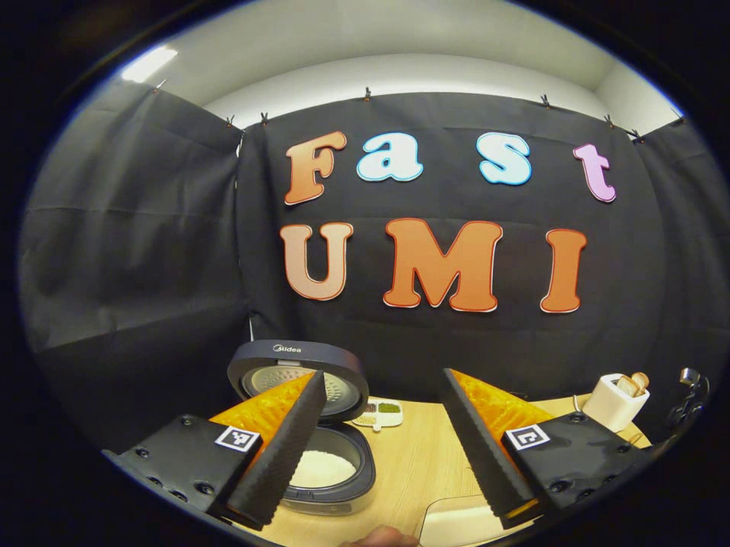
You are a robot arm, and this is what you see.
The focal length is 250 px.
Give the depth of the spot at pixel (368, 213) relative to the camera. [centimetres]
81.5 cm.
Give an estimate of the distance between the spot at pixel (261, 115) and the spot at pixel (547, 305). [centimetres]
169.7 cm.
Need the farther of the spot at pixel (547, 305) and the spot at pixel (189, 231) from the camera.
The spot at pixel (189, 231).
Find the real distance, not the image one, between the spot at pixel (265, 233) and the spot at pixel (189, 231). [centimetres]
35.1 cm.
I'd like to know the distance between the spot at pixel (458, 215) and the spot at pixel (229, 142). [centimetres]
119.7 cm.
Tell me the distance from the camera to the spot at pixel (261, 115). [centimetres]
102.2 cm.
